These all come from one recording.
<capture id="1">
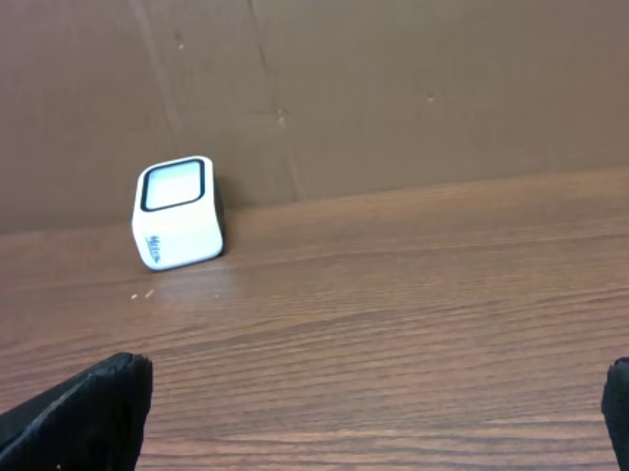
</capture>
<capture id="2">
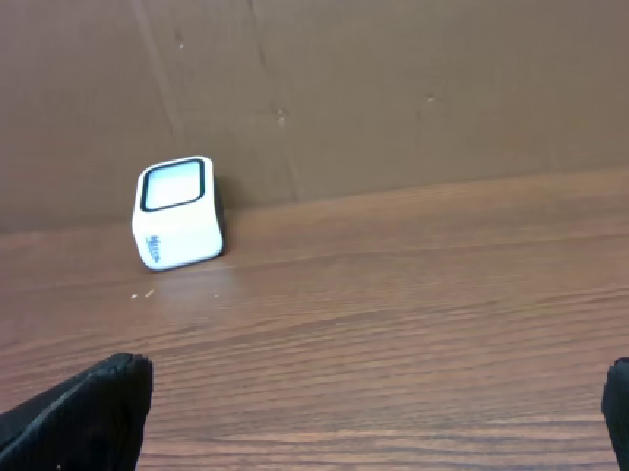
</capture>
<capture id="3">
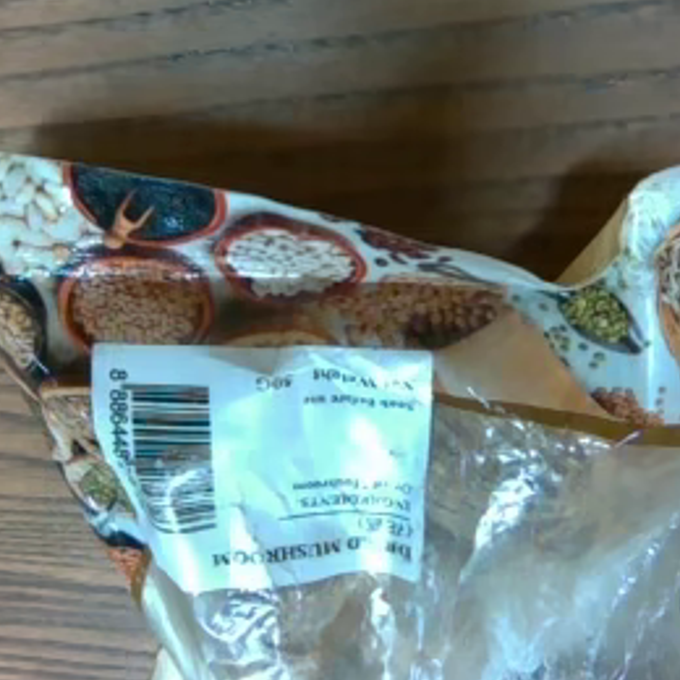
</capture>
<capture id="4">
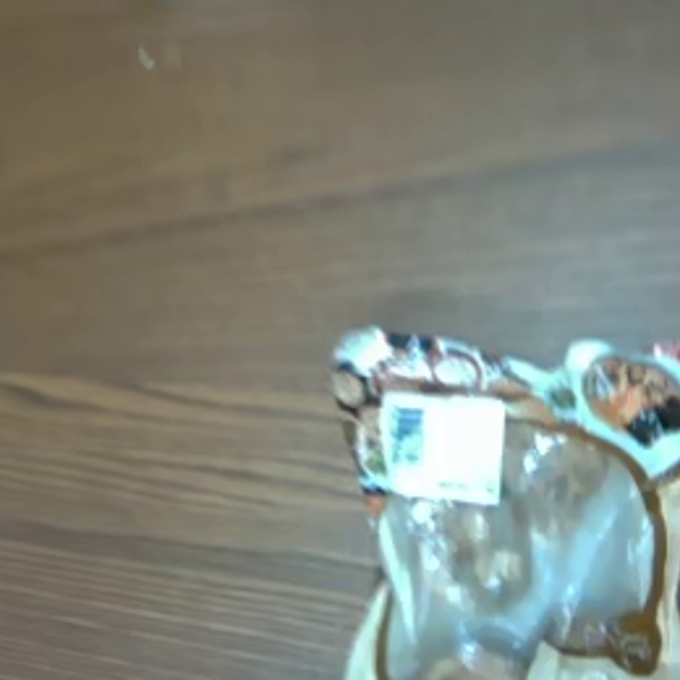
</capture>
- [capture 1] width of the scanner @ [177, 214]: 9.2 cm
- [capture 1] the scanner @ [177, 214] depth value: 51.6 cm
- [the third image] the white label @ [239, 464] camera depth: 12.2 cm
